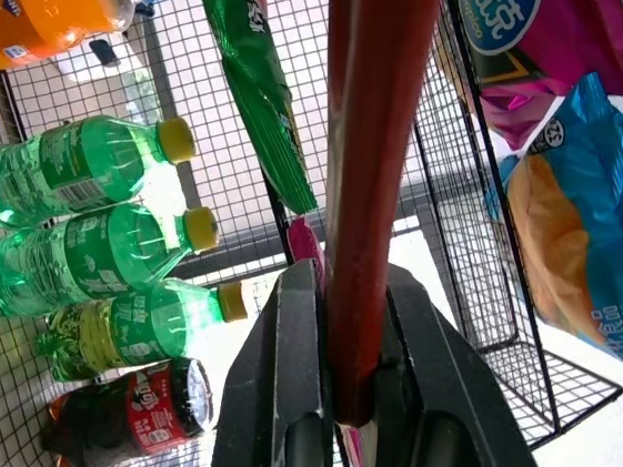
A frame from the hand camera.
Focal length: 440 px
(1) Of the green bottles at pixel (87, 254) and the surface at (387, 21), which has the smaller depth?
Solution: surface at (387, 21)
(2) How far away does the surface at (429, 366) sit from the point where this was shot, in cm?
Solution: 6.4
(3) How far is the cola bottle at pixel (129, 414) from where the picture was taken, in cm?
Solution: 30.6
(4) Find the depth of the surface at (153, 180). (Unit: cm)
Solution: 31.6
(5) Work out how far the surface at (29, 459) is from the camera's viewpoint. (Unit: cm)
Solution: 29.2
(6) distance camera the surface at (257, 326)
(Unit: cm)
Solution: 7.2
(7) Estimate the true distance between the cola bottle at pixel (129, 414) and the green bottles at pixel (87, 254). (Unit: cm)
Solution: 12.0
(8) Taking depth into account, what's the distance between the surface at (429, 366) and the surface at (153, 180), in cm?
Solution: 29.0
